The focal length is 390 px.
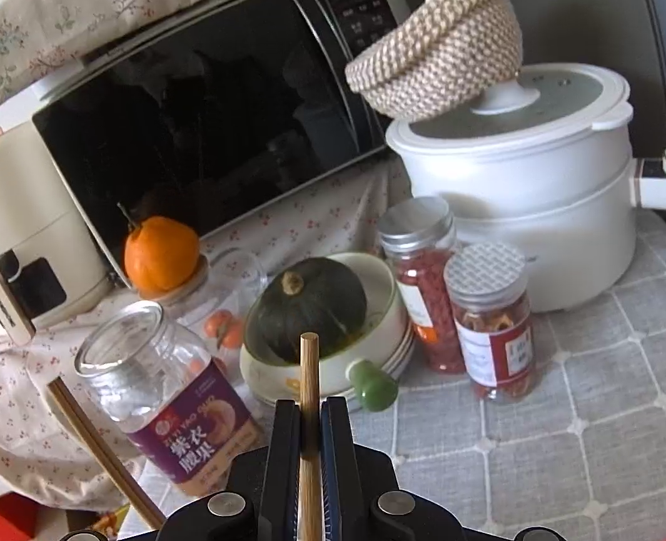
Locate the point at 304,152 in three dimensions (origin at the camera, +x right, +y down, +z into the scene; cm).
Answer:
(-3.5, -14.9, 57.0)

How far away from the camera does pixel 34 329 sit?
1.768ft

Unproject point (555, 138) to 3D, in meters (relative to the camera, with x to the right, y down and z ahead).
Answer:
(0.161, -0.096, 0.298)

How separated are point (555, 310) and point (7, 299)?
2.118ft

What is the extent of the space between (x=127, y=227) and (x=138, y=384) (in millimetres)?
281

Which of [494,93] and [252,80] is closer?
[494,93]

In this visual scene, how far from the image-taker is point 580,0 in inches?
16.93

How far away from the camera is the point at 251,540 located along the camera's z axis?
73 millimetres

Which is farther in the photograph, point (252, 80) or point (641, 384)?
point (252, 80)

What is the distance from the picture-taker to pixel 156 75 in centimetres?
47.0

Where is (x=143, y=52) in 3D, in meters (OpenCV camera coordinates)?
(-0.212, -0.251, 0.453)

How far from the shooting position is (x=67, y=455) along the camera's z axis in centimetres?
59.2

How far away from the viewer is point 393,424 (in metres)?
0.373

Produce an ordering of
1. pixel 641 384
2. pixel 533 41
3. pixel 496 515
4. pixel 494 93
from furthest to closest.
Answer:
pixel 533 41
pixel 494 93
pixel 641 384
pixel 496 515

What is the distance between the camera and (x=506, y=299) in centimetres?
29.7

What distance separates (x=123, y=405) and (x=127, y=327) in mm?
64

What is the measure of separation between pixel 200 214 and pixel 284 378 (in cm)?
26.7

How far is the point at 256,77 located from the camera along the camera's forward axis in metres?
0.508

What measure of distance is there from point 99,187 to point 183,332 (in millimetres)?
266

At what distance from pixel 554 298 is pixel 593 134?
0.500 ft

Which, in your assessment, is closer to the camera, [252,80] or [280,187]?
[252,80]

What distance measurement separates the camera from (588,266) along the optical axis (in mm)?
364

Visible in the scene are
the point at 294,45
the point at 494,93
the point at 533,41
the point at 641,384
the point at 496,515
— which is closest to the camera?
the point at 496,515
